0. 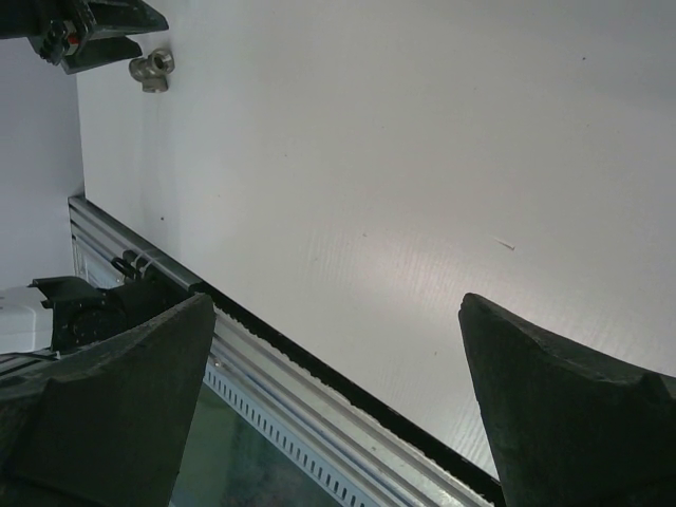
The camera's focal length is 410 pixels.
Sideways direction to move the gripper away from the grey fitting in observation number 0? Right
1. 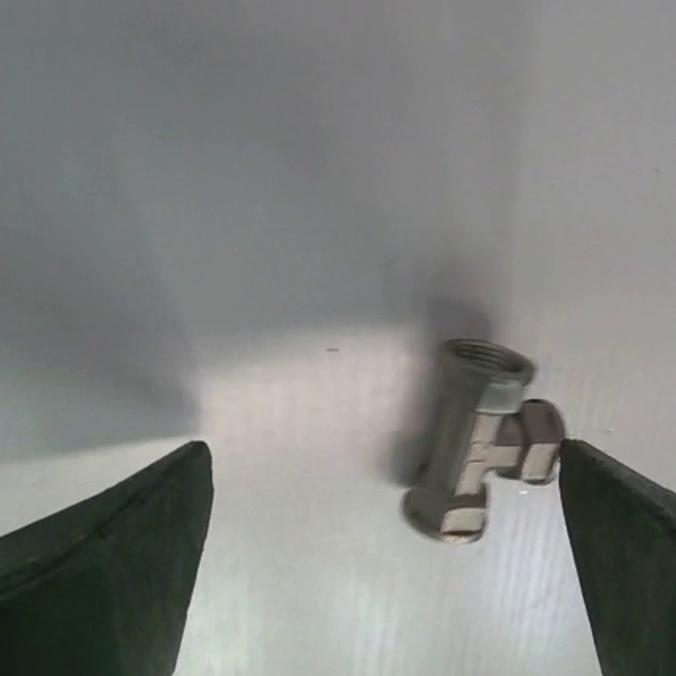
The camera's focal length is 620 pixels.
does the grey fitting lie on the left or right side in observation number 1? Right
